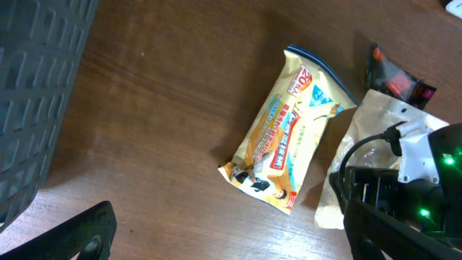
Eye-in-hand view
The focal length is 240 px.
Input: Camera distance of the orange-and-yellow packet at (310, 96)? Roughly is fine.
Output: 31 centimetres
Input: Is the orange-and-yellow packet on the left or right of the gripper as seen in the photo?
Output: right
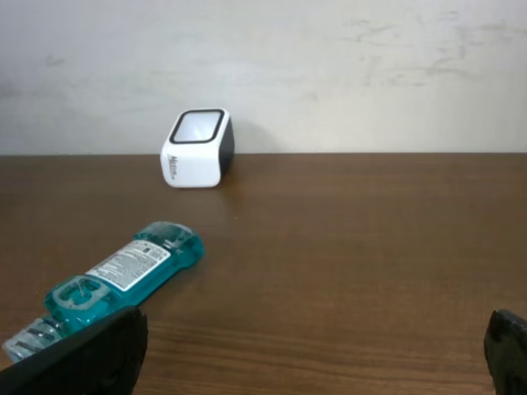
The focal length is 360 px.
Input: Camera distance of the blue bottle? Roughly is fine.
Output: 31 centimetres
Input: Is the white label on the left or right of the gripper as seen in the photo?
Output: left
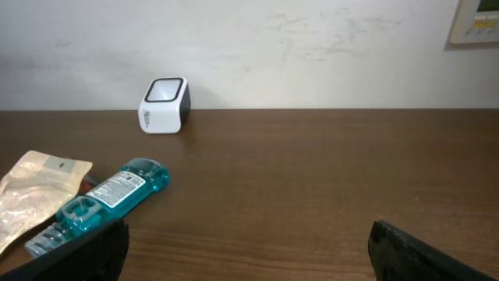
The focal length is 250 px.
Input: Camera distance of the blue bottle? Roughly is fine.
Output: 31 centimetres
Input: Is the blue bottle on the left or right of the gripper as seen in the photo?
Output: left
